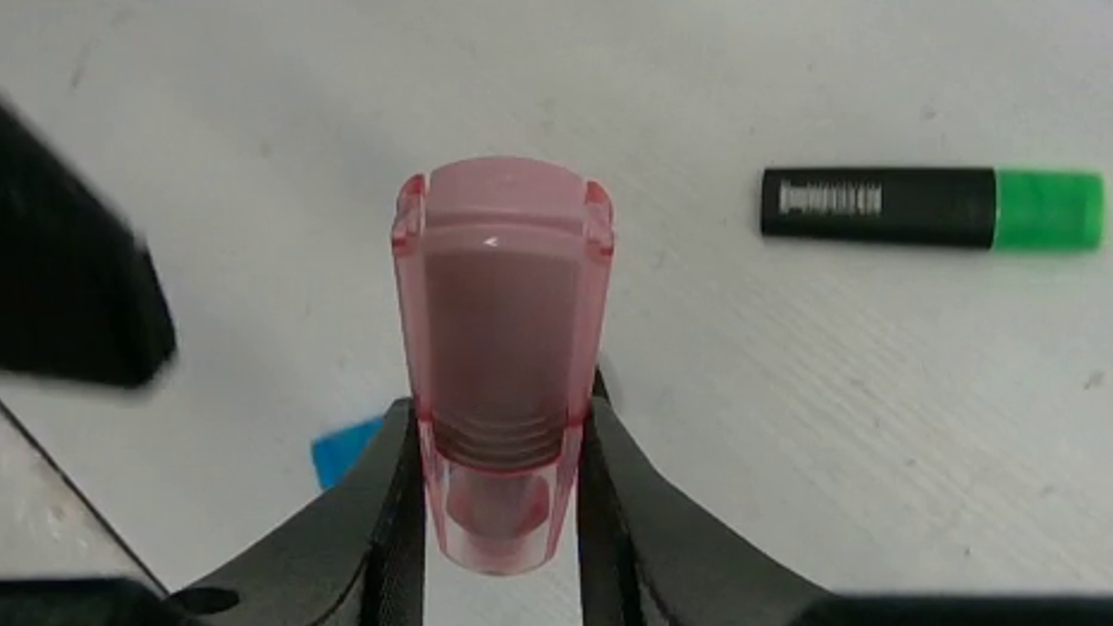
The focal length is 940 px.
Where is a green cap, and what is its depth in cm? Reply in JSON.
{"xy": [1047, 209], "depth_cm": 29.3}
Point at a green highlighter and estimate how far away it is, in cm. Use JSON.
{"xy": [982, 209], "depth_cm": 29.7}
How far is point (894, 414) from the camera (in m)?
0.307
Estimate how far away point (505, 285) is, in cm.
10.9
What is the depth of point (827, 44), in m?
0.333
